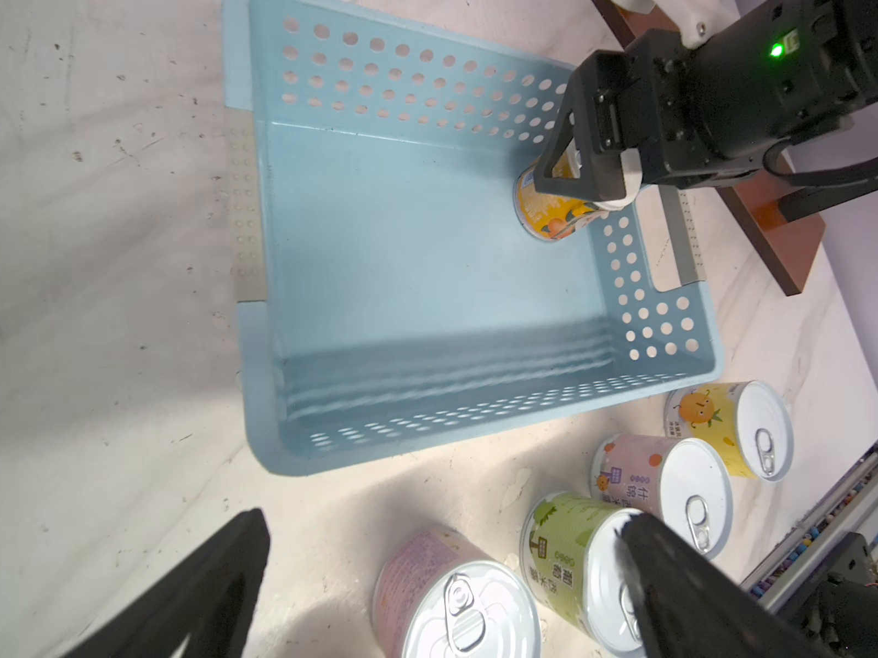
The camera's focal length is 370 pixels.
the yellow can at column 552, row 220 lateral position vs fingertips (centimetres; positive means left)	-8.2
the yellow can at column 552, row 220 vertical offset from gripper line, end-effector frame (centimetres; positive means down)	-2.4
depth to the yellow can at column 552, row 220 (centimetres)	29.2
